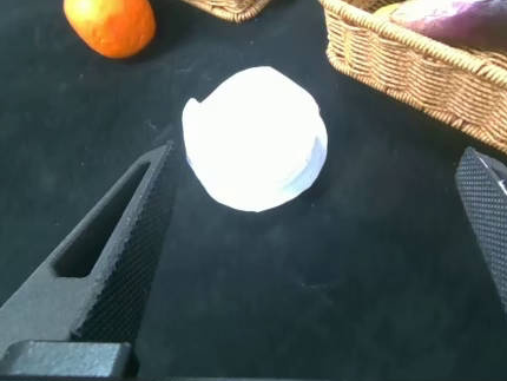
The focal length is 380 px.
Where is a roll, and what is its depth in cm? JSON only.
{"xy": [255, 138], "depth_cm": 26.9}
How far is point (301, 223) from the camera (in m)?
0.270
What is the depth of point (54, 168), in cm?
33.9
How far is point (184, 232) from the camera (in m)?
0.286
